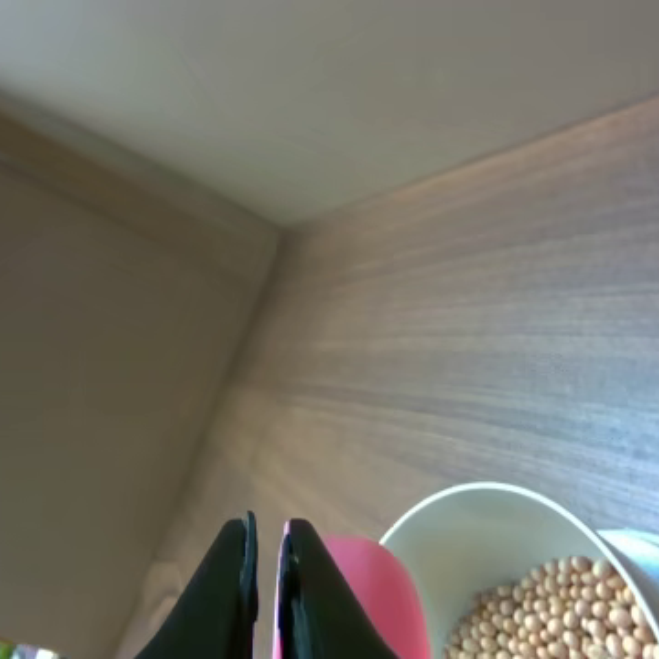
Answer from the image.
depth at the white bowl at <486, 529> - 26.0 centimeters
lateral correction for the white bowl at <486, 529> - right
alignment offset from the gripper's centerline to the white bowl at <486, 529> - right: 9.4 centimeters / down: 11.7 centimeters
